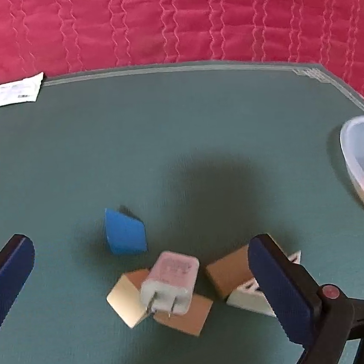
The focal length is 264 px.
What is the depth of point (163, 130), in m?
0.33
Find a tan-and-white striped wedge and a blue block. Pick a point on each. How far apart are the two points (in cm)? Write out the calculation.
Tan-and-white striped wedge: pixel (250, 297), depth ≈ 13.9 cm
Blue block: pixel (123, 235), depth ≈ 19.2 cm
Difference in the image plane ≈ 8.6 cm
Depth difference = 19.2 - 13.9 = 5.3 cm
Distance = √(difference in the image plane² + depth difference²) = √(8.6² + 5.3²) = 10.1 cm
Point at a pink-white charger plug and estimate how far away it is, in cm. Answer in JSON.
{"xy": [171, 280], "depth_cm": 14.1}
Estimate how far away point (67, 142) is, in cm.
32.4
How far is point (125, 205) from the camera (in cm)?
23.9
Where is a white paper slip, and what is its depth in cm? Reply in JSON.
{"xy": [9, 92], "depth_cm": 45.8}
